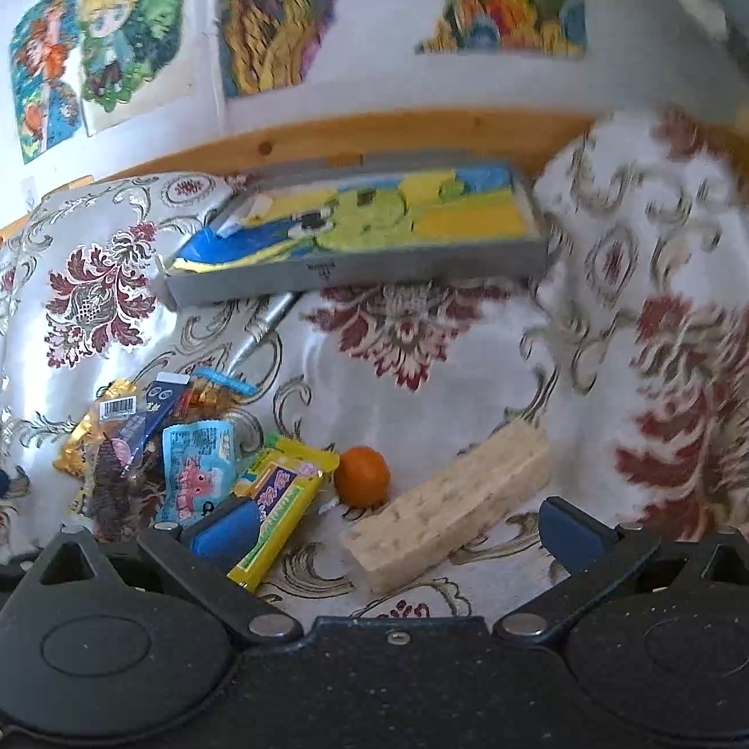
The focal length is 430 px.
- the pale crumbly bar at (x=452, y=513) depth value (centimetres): 20.8
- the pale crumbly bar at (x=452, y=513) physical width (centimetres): 3.9
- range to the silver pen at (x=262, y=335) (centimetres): 34.6
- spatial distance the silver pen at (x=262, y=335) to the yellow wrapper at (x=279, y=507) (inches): 6.8
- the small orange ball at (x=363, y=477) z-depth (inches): 9.8
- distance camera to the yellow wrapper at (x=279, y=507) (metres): 0.223
